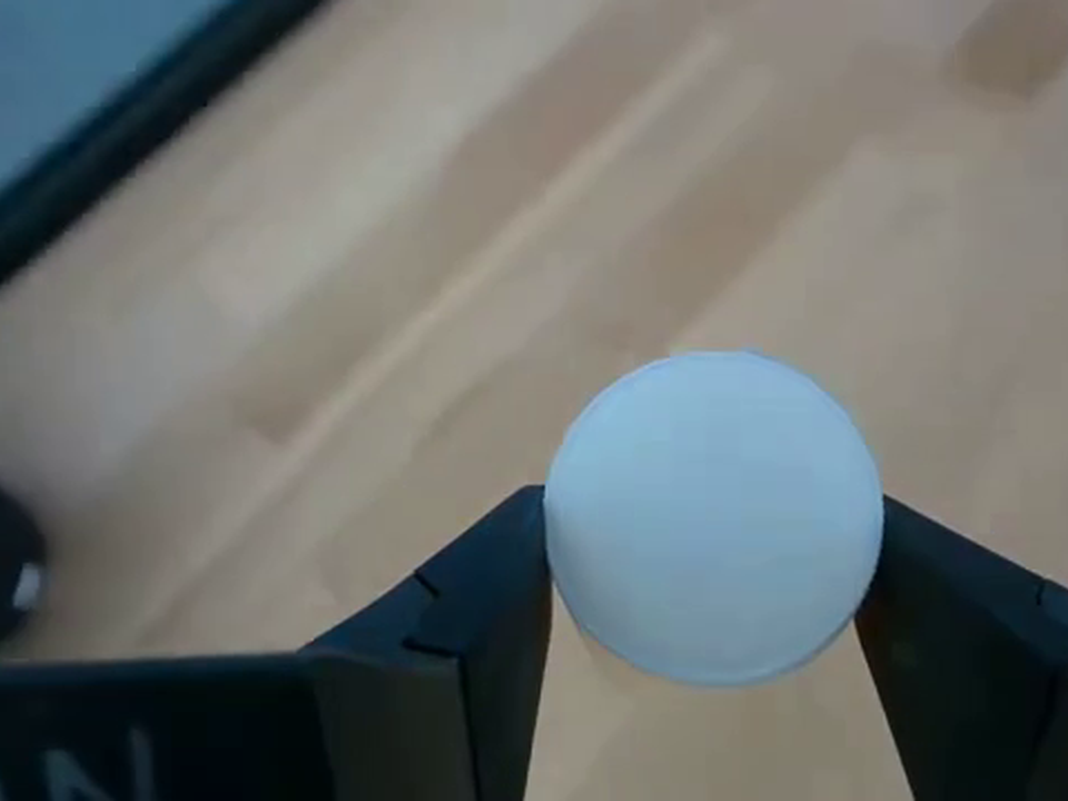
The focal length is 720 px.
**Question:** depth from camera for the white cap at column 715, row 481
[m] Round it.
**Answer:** Around 0.09 metres

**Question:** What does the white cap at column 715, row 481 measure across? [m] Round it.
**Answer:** Around 0.04 metres

